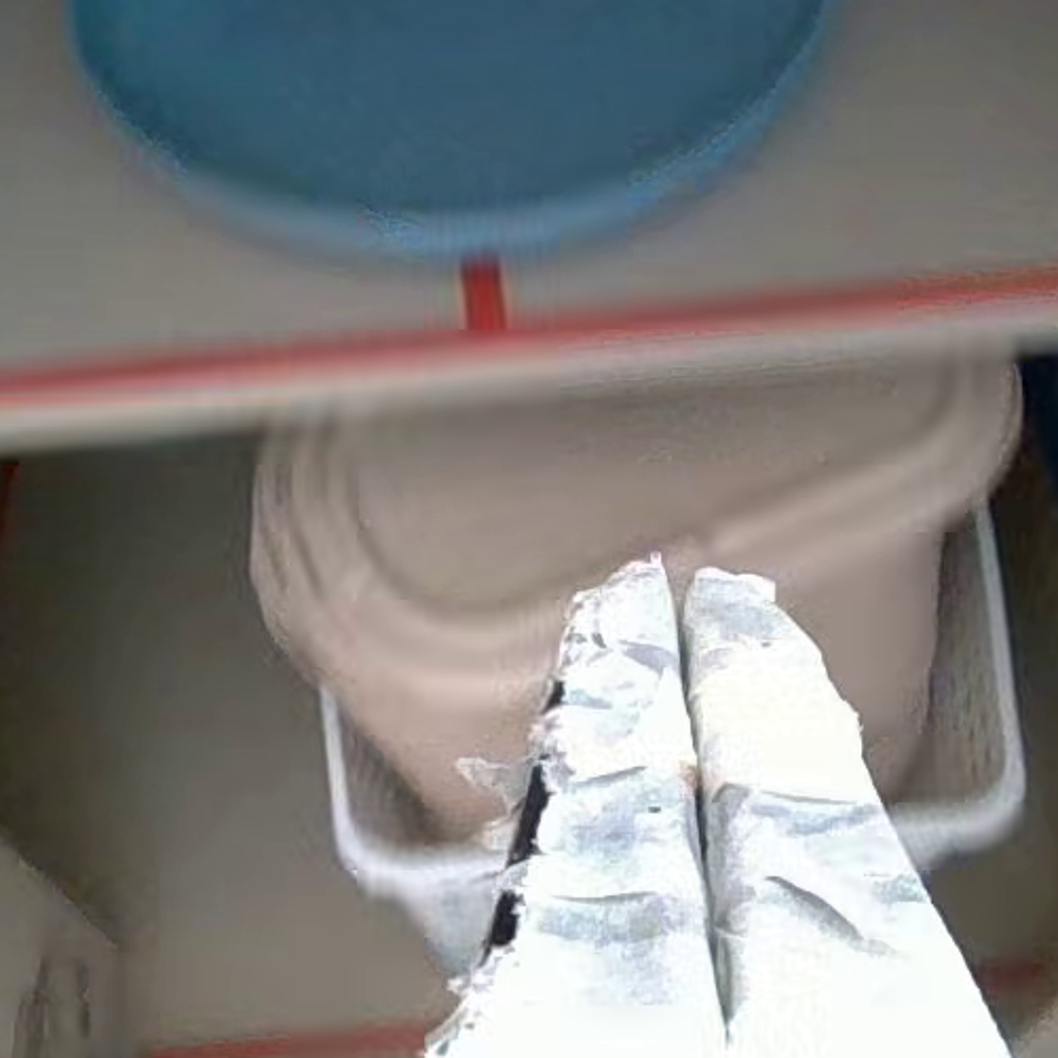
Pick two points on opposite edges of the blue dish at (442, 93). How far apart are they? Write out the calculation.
Physical size ≈ 17.1 cm
Endpoints: (98, 93), (792, 93)
Size in the image = 792 - 98 = 694 px
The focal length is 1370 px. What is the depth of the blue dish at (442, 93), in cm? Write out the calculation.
Depth = focal length * physical size / size in the image = 1370 * 17.1 / 694 = 33.8 cm
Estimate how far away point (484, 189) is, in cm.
33.9
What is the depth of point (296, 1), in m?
0.380
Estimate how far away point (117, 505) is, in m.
0.800
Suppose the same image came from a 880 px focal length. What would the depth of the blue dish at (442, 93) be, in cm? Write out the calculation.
Depth = focal length * physical size / size in the image = 880 * 17.1 / 694 = 21.7 cm
